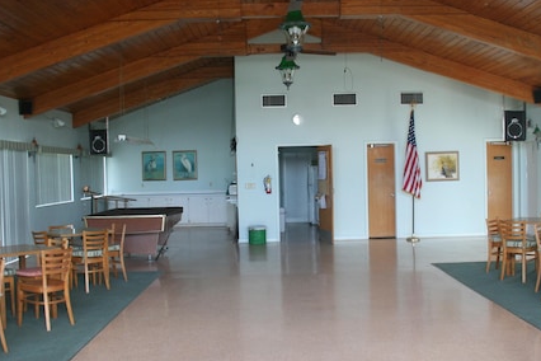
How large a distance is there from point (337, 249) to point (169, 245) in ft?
12.3

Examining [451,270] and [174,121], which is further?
[174,121]

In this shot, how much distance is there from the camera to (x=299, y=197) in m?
17.1

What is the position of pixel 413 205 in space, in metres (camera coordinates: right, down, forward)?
(3.10, 0.54, 12.09)

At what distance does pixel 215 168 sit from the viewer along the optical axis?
1645 centimetres

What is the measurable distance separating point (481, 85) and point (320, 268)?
541cm

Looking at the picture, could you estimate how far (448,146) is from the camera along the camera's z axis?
12.1m

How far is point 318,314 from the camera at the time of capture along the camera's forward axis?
5939 millimetres

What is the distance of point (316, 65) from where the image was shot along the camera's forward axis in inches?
476

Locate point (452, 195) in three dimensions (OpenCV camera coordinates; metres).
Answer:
(3.97, 0.32, 12.11)

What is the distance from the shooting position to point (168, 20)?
8.35 m

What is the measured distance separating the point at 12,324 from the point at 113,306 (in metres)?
1.10

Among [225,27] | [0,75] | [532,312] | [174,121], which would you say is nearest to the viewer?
[532,312]

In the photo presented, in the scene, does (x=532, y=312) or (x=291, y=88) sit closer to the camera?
(x=532, y=312)

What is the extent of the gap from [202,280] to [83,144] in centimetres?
757

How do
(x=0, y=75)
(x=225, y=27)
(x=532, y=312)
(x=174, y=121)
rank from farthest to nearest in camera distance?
1. (x=174, y=121)
2. (x=225, y=27)
3. (x=0, y=75)
4. (x=532, y=312)

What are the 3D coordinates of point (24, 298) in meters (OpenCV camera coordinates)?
(-2.63, 1.26, 6.14)

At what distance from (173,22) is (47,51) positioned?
182 cm

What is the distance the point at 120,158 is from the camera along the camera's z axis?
53.8ft

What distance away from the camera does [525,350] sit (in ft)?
15.1

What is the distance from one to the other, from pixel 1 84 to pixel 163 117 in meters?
7.56

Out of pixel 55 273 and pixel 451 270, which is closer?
pixel 55 273

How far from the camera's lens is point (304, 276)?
8.13 m
